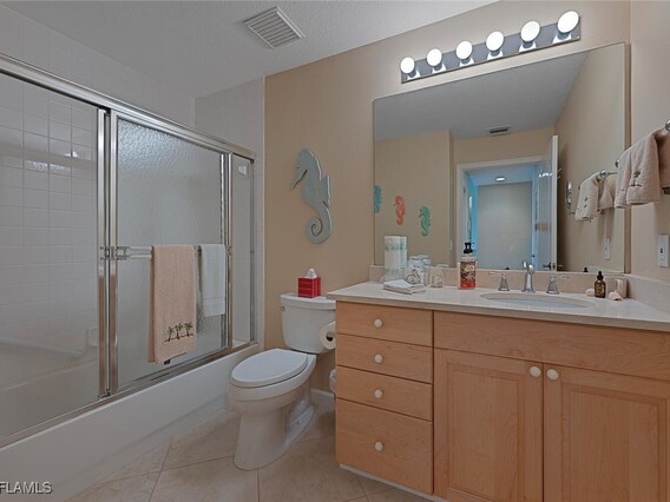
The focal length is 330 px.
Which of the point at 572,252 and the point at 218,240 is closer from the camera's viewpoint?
the point at 572,252

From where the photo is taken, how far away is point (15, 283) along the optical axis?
1.83 meters

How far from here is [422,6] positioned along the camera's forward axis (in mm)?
1671

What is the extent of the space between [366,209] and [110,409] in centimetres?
166

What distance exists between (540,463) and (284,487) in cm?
106

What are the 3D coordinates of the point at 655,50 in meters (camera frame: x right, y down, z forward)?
(1.18, -0.74, 1.15)

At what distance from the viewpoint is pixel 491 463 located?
116cm

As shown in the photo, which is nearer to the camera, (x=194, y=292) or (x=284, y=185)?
(x=194, y=292)

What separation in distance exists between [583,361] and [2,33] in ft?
9.91

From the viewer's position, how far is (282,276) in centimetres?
236

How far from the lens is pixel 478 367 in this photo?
119 cm

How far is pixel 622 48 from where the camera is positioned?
1.36 m

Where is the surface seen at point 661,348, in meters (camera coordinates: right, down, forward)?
(0.96, 0.29, 0.92)

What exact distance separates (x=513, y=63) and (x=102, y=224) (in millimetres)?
2150

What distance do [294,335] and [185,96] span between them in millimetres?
2155

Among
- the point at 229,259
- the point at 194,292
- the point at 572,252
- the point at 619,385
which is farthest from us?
the point at 229,259

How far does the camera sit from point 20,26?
5.97 ft

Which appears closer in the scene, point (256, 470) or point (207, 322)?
point (256, 470)

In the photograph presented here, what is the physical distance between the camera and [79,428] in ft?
4.68

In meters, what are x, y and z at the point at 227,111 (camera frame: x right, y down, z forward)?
(-0.85, -1.11, 2.62)

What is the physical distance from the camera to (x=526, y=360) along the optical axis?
1.10 meters

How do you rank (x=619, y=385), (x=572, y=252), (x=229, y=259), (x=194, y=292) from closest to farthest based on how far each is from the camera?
(x=619, y=385) → (x=572, y=252) → (x=194, y=292) → (x=229, y=259)

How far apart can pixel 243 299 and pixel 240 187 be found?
0.82m
